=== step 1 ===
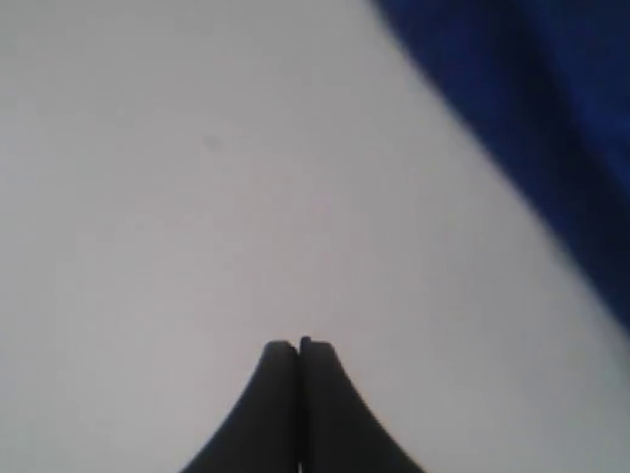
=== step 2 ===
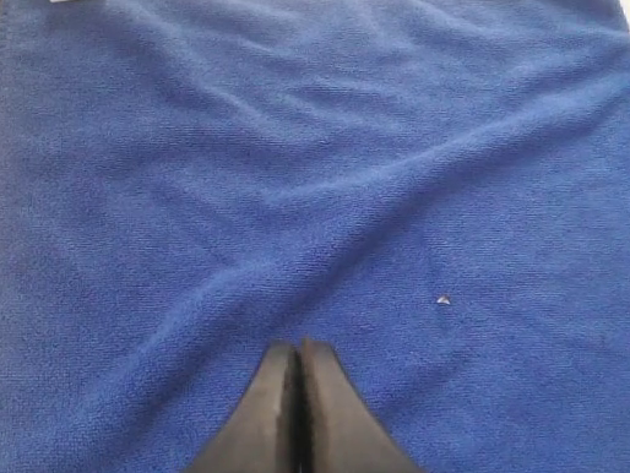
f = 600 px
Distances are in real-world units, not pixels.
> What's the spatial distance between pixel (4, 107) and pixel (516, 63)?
26.0 centimetres.
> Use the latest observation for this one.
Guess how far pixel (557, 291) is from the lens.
27.7 centimetres.
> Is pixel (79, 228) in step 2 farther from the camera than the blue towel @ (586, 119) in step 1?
Yes.
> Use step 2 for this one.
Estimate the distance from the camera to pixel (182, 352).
24.5 centimetres.
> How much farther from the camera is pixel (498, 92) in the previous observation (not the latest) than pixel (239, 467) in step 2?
13.1 centimetres.
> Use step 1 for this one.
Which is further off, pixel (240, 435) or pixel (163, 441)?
Pixel (163, 441).
